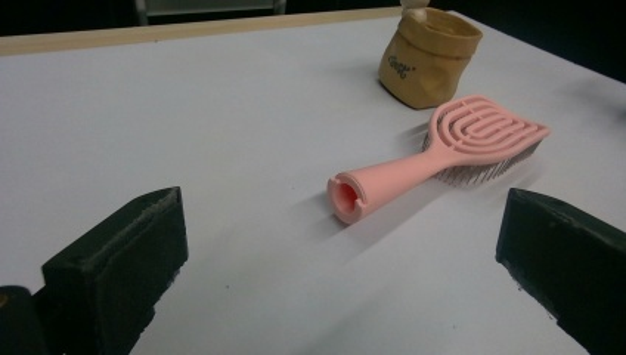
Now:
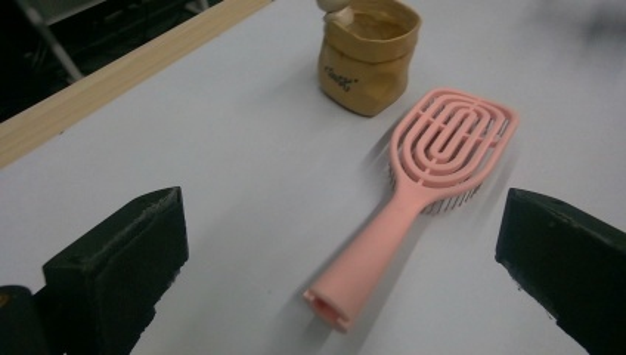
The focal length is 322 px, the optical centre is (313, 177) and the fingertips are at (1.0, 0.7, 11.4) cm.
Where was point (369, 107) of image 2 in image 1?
[418, 98]
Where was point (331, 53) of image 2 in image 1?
[399, 43]
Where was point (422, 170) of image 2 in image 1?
[456, 140]
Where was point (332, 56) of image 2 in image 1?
[399, 46]
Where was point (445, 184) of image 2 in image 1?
[474, 152]
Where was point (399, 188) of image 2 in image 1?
[431, 146]
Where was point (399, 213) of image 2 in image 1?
[428, 160]
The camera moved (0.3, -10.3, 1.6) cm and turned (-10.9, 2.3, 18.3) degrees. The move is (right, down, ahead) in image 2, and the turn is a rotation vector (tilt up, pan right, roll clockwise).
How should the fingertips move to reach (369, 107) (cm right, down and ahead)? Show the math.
In image 1: (418, 98)
Lens distortion: small
Without the rotation = (418, 98) rotated by (10.9, -2.3, -18.3) degrees = (370, 1)
Disparity in y = 1 − 107 = -106 px
Pixels from centre = 1 − 177 = -176 px
Depth = (focal length × move down − pixels from centre × move ahead) ÷ disparity = (322 × (-10.3) − (-176) × 1.6) ÷ (-106) = (-3316.6 − (-281.6)) ÷ (-106) = -3035 ÷ (-106) = 28.6 cm
Right of the camera = (x − centre x) × depth ÷ focal length = (369 − 313) × 28.6 ÷ 322 = 5.0 cm
Down from the camera = (y − centre y) × depth ÷ focal length = (107 − 177) × 28.6 ÷ 322 = -6.2 cm
From the fingertips = (right, down, depth) − fingertips = (5.0, -6.2, 28.6) − (1.0, 0.7, 11.4) = (4.0, -6.9, 17.2) cm
Between the fingers? no
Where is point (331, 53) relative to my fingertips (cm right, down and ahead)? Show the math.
In image 1: (399, 43)
Lens distortion: small
Without the rotation = (399, 43) rotated by (10.9, -2.3, -18.3) degrees = (333, -55)
Disparity in y = -55 − 53 = -108 px
Pixels from centre = -55 − 177 = -232 px
Depth = (focal length × move down − pixels from centre × move ahead) ÷ disparity = (322 × (-10.3) − (-232) × 1.6) ÷ (-108) = (-3316.6 − (-371.2)) ÷ (-108) = -2945.4 ÷ (-108) = 27.3 cm
Right of the camera = (x − centre x) × depth ÷ focal length = (331 − 313) × 27.3 ÷ 322 = 1.5 cm
Down from the camera = (y − centre y) × depth ÷ focal length = (53 − 177) × 27.3 ÷ 322 = -10.5 cm
From the fingertips = (right, down, depth) − fingertips = (1.5, -10.5, 27.3) − (1.0, 0.7, 11.4) = (0.5, -11.2, 15.9) cm
Between the fingers? no
